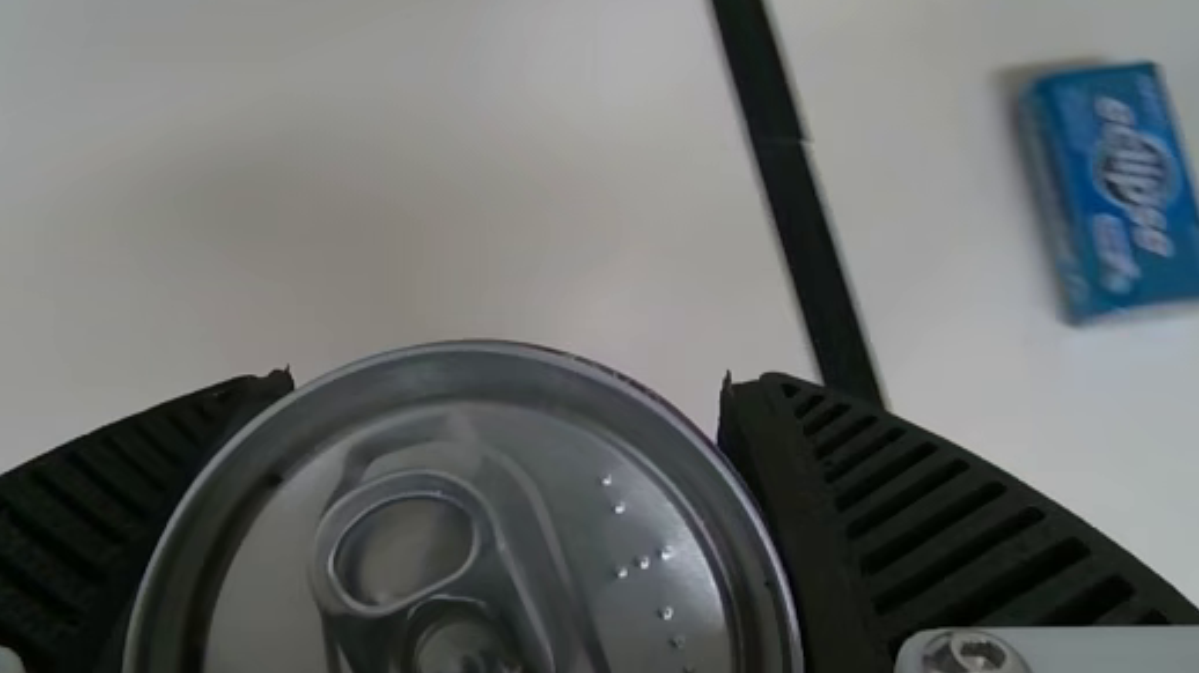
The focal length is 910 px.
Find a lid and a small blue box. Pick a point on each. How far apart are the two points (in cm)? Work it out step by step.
Lid: at (494, 574), depth ~ 7.7 cm
Small blue box: at (1126, 193), depth ~ 27.0 cm
Difference in the image plane ~ 18.3 cm
Depth difference = 27.0 - 7.7 = 19.3 cm
Straight-line distance = sqrt(difference in the image plane**2 + depth difference**2) = sqrt(18.3**2 + 19.3**2) = 26.6 cm
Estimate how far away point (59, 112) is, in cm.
30.0
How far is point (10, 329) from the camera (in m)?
0.29
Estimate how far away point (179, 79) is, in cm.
30.2
